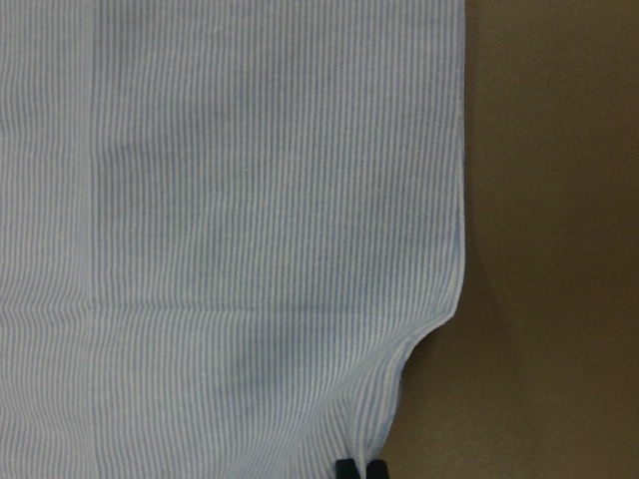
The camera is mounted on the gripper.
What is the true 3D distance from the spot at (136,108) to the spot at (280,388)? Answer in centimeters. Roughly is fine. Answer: 13 centimeters
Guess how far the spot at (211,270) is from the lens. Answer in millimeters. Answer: 198 millimeters from the camera.
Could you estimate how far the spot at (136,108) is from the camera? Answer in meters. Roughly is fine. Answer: I'd say 0.20 meters.
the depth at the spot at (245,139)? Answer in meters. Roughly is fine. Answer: It's roughly 0.20 meters from the lens.
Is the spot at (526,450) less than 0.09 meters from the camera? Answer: No.
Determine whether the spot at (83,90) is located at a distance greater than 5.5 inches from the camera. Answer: Yes.
